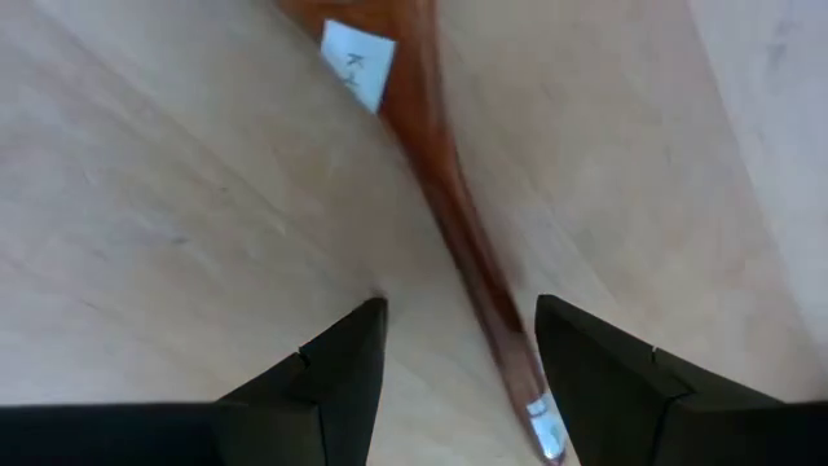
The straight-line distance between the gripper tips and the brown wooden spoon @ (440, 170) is 40 millimeters.
